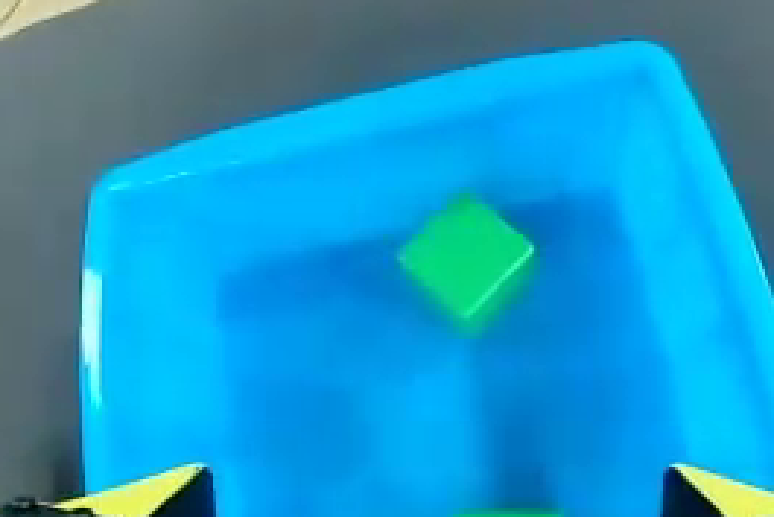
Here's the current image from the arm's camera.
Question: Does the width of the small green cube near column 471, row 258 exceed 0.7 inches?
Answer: yes

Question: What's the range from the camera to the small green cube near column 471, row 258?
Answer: 7.0 inches

